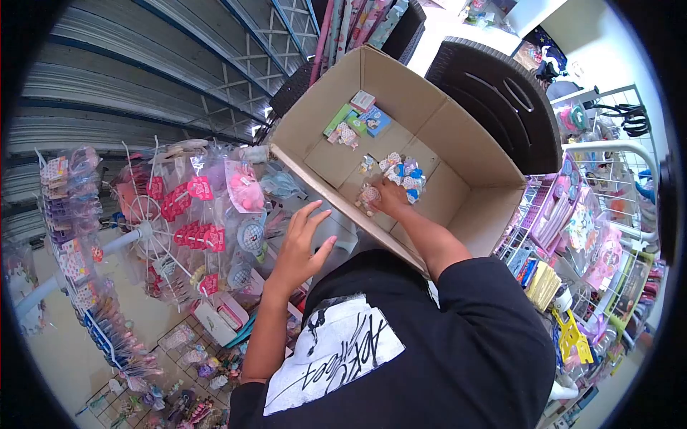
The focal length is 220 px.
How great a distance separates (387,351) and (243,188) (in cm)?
36.1

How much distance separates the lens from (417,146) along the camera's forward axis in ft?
2.344

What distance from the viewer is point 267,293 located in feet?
1.199

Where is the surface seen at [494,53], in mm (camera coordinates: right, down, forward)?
(307, -309, 266)

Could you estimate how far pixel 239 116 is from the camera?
3.246ft

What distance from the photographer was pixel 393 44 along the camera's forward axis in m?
0.487

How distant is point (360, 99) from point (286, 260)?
56.7 cm

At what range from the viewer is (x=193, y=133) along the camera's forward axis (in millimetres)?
765

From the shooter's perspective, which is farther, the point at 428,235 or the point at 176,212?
the point at 428,235

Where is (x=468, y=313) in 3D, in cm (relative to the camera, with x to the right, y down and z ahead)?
(14.1, 11.2, 19.0)

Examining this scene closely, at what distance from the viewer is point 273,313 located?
1.142 feet

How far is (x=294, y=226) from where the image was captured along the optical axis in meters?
0.396

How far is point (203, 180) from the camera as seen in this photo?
333 mm

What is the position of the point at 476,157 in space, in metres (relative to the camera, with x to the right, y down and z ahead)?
(0.383, -0.144, 0.514)

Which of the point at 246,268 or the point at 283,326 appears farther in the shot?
the point at 246,268

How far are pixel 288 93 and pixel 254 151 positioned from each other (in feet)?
1.145

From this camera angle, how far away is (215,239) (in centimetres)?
34.5

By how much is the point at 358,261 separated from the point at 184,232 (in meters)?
0.531

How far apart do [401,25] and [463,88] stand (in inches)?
9.29

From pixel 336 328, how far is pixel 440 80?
1.867 feet
